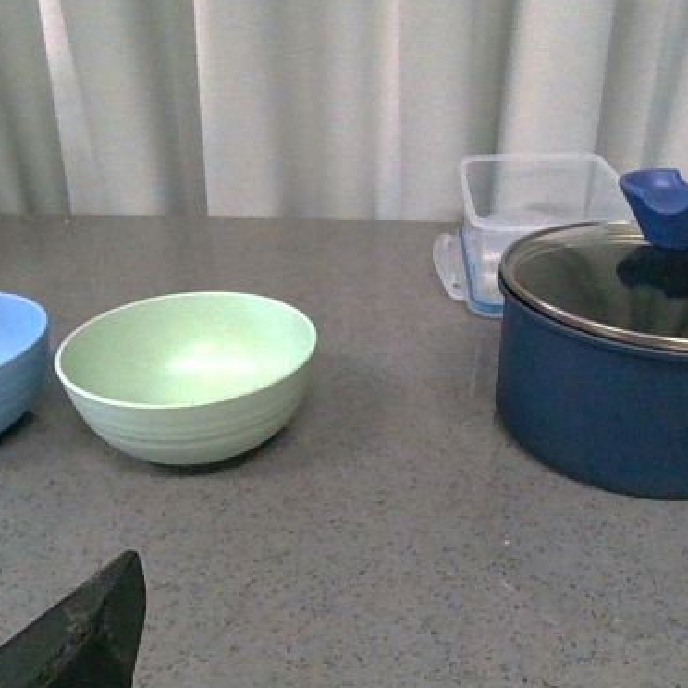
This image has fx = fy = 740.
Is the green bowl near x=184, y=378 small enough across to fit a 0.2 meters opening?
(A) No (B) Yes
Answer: B
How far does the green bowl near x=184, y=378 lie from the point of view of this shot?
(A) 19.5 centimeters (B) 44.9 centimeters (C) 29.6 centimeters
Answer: B
